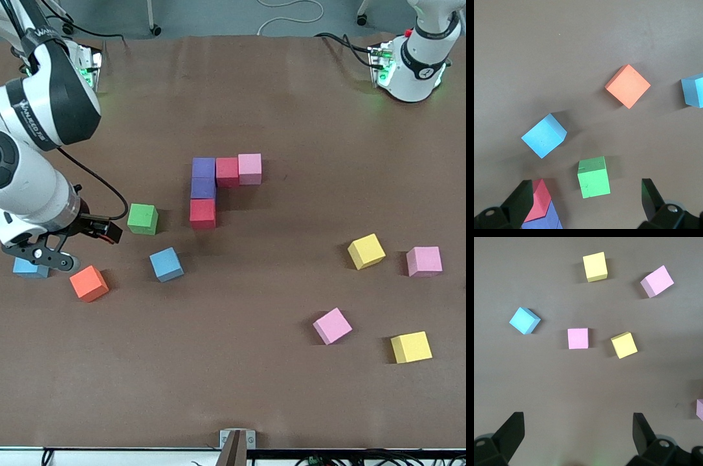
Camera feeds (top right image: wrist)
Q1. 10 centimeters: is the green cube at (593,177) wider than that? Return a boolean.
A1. false

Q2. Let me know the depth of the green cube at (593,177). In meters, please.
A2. about 0.384 meters

